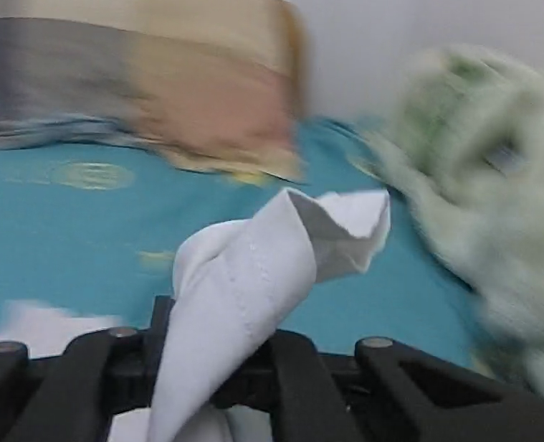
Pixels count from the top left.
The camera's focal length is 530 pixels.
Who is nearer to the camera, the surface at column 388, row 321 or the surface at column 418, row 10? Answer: The surface at column 388, row 321.
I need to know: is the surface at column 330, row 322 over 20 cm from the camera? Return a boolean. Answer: True
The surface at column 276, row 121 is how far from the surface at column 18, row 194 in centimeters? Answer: About 34.0 cm.
